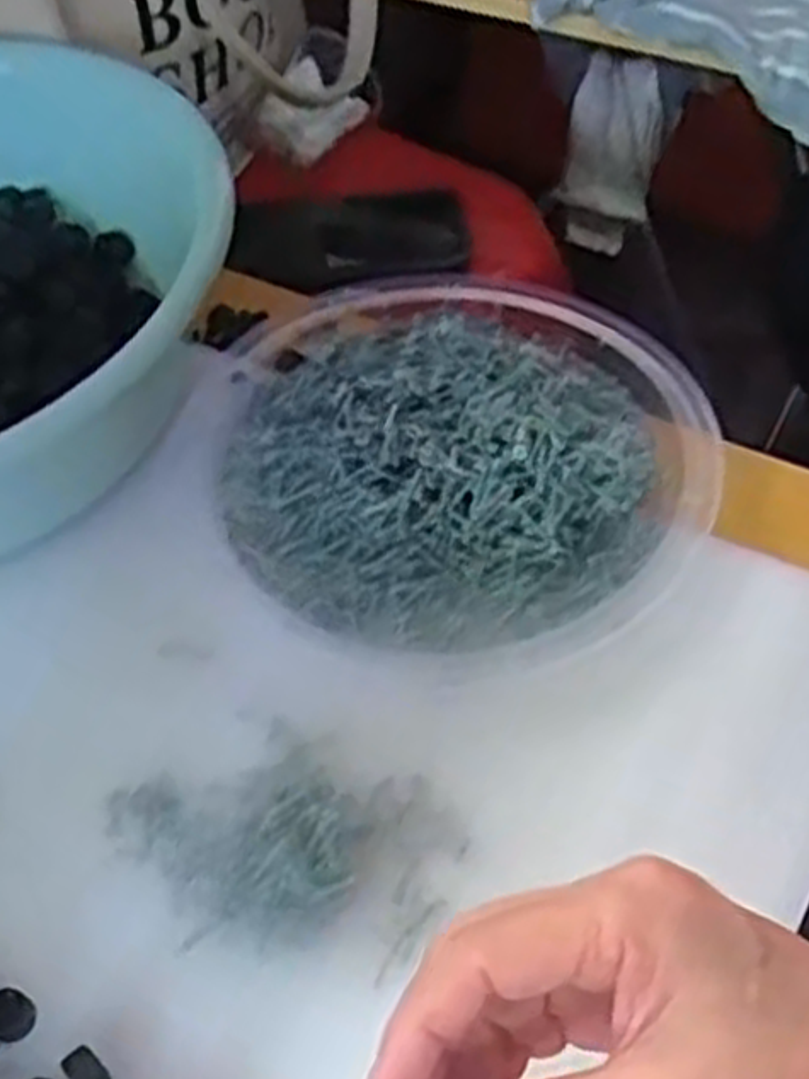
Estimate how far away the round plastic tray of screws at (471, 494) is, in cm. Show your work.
Opposite edges: (216, 470), (722, 470)
Physical size ≈ 22.5 cm
Size in the image = 722 - 216 = 506 px
Focal length ≈ 1200 px
Distance from the camera = focal length × physical size / size in the image = 1200 × 22.5 / 506 = 53.4 cm
